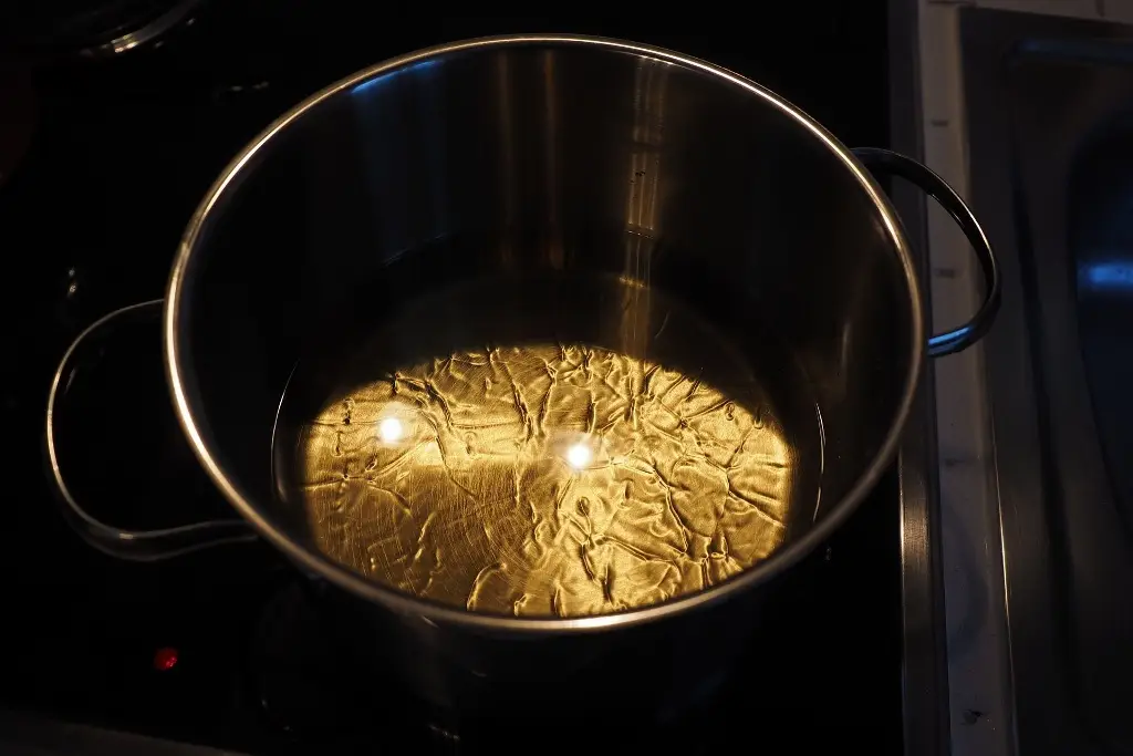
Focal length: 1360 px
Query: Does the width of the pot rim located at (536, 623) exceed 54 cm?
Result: no
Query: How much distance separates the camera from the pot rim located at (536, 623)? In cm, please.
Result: In this image, the depth of the pot rim located at (536, 623) is roughly 37.4 cm.
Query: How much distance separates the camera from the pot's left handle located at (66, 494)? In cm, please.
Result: From the lens, the pot's left handle located at (66, 494) is about 42.4 cm away.
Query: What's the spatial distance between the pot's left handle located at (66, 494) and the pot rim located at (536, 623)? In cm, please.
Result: distance from the pot's left handle located at (66, 494) to the pot rim located at (536, 623) is roughly 15.9 cm
